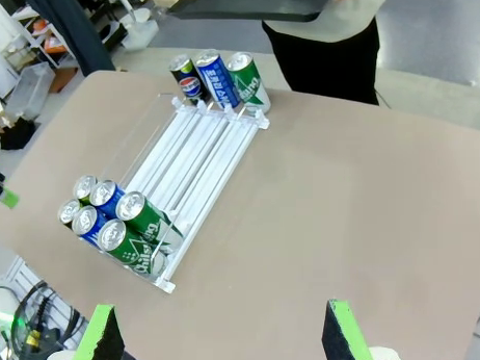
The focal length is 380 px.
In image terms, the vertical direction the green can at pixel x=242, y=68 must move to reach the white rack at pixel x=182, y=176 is down.
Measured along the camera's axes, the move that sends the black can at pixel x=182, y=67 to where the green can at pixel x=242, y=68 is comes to 0.123 meters to the right, 0.036 meters down and 0.097 meters back.
